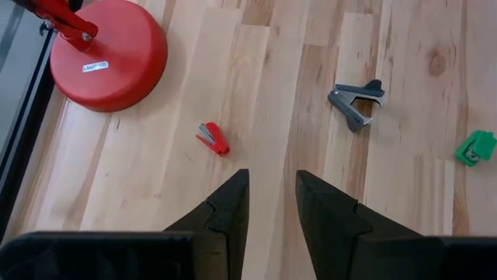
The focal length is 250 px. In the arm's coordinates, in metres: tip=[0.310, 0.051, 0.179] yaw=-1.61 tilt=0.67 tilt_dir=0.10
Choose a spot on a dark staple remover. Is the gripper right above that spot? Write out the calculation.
Dark staple remover: pixel (342, 103)
Spot straight below the gripper: (278, 208)
Error right in the picture ≈ 0.074 m
Error up in the picture ≈ 0.108 m
Picture right, in the arm's axes = (cos(yaw), sin(yaw)) = (cos(-1.61), sin(-1.61)) = (-0.039, -0.999)
Picture up, in the arm's axes = (-sin(yaw), cos(yaw)) = (0.999, -0.039)
Move = error right × picture right + error up × picture up = 0.074 × (-0.039, -0.999) + 0.108 × (0.999, -0.039) = (0.105, -0.078) m
New position = tip + move = (0.310, 0.051) + (0.105, -0.078) = (0.415, -0.027) m
Distance to move = √(0.105² + (-0.078)²) = 0.131 m
Lined up (within 0.02 m)? 0.131 ≥ 0.02, so no
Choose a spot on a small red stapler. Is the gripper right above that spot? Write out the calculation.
Small red stapler: pixel (213, 138)
Spot straight below the gripper: (278, 208)
Error right in the picture ≈ -0.070 m
Error up in the picture ≈ 0.075 m
Picture right, in the arm's axes = (cos(yaw), sin(yaw)) = (cos(-1.61), sin(-1.61)) = (-0.039, -0.999)
Picture up, in the arm's axes = (-sin(yaw), cos(yaw)) = (0.999, -0.039)
Move = error right × picture right + error up × picture up = -0.070 × (-0.039, -0.999) + 0.075 × (0.999, -0.039) = (0.078, 0.067) m
New position = tip + move = (0.310, 0.051) + (0.078, 0.067) = (0.388, 0.118) m
Distance to move = √(0.078² + 0.067²) = 0.103 m
Lined up (within 0.02 m)? 0.103 ≥ 0.02, so no
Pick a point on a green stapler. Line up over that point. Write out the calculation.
Green stapler: pixel (475, 145)
Spot straight below the gripper: (278, 208)
Error right in the picture ≈ 0.198 m
Error up in the picture ≈ 0.057 m
Picture right, in the arm's axes = (cos(yaw), sin(yaw)) = (cos(-1.61), sin(-1.61)) = (-0.039, -0.999)
Picture up, in the arm's axes = (-sin(yaw), cos(yaw)) = (0.999, -0.039)
Move = error right × picture right + error up × picture up = 0.198 × (-0.039, -0.999) + 0.057 × (0.999, -0.039) = (0.049, -0.200) m
New position = tip + move = (0.310, 0.051) + (0.049, -0.200) = (0.359, -0.149) m
Distance to move = √(0.049² + (-0.200)²) = 0.206 m
Lined up already (within 0.02 m)? 0.206 ≥ 0.02, so no
